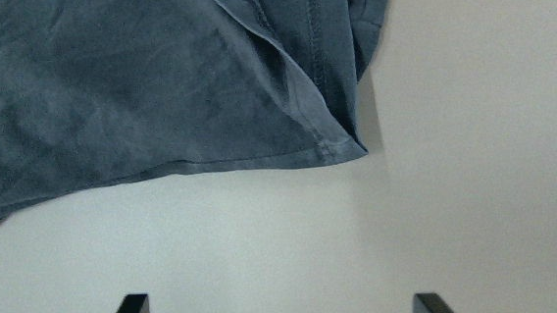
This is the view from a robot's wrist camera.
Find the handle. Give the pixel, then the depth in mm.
This photo doesn't show any handle.

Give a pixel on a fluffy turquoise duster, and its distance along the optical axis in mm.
I can't spot any fluffy turquoise duster.

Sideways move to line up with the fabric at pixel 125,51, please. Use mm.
Should be 88 millimetres to the left.

